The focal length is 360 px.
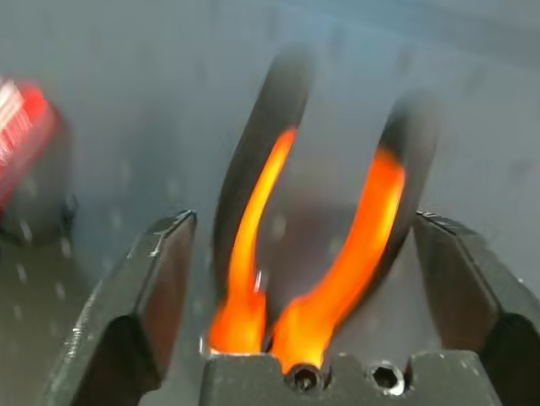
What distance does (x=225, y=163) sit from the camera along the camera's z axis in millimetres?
155

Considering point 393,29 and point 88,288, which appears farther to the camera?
point 88,288

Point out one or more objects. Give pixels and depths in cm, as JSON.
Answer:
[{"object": "handles", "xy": [243, 249], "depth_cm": 11.4}]

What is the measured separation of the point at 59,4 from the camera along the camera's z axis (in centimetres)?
16.1

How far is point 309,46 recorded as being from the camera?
137 mm

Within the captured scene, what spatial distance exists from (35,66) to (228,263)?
0.454 feet

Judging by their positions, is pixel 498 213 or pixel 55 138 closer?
pixel 498 213

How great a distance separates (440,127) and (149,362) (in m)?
0.119

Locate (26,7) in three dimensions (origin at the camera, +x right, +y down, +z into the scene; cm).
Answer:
(-11.0, -8.8, 16.6)

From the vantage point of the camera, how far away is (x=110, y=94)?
163mm

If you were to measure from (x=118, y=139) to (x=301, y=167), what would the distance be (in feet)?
0.280

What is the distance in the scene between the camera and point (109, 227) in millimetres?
178

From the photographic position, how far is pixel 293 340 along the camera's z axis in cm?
12.4

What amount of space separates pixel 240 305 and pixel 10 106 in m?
0.125

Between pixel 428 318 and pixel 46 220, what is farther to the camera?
pixel 46 220

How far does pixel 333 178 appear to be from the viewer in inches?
5.68

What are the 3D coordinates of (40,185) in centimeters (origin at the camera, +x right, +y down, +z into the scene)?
(-11.3, -0.8, 18.0)

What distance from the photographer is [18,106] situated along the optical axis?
0.150 metres
